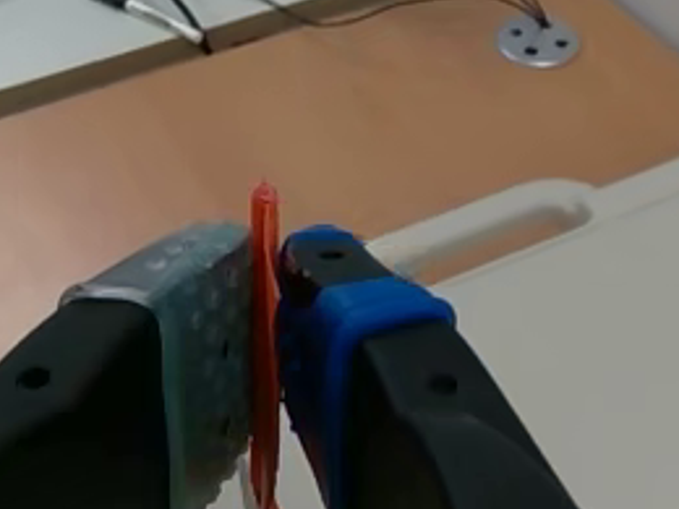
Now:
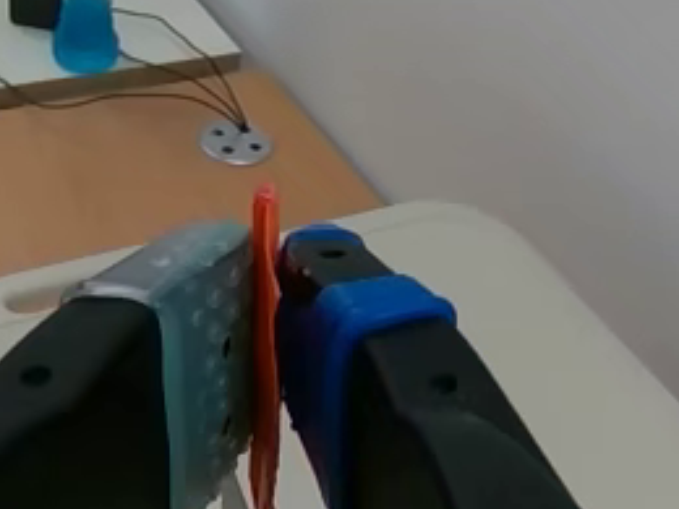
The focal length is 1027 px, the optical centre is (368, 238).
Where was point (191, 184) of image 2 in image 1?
[498, 95]
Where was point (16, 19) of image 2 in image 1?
out of view
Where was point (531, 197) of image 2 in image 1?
out of view
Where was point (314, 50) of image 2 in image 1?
out of view
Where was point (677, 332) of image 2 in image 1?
out of view
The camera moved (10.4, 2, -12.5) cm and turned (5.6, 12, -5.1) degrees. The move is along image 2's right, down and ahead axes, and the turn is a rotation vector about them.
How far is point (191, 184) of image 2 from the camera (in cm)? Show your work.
Same point in image 1: (498, 95)
Lens distortion: small
Without the rotation = (498, 95) rotated by (-5.6, -12, 5.1) degrees = (290, 199)
Shift in x = 290 - 191 = 99 px
Pixels from centre = 290 - 368 = -78 px
Depth = (focal length * move right - pixels from centre * move ahead) / shift = (1027 * 10.4 - (-78) * (-12.5)) / 99 = (10680.8 - 975) / 99 = 9705.8 / 99 = 98.0 cm
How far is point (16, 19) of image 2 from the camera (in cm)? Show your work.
Same point in image 1: out of view, so can't triangulate
Depth: about 111.1 cm
